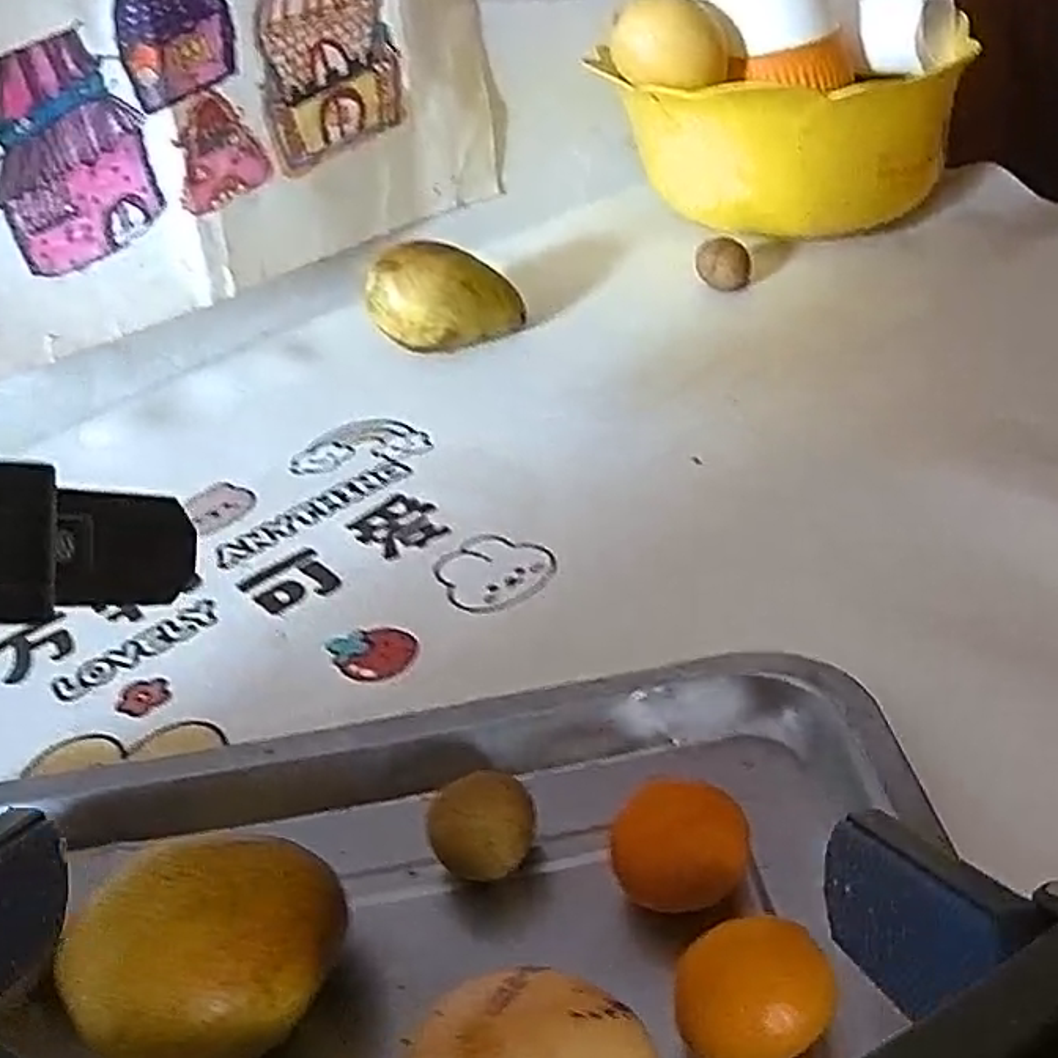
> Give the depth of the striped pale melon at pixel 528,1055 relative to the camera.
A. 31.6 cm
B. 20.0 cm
B.
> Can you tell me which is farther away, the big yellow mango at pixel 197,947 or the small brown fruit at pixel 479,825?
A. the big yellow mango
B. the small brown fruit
B.
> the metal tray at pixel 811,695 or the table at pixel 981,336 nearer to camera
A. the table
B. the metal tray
B.
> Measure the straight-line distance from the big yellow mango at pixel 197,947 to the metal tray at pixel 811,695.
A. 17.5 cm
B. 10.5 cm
A.
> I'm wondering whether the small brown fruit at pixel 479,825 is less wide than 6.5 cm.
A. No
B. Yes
B.
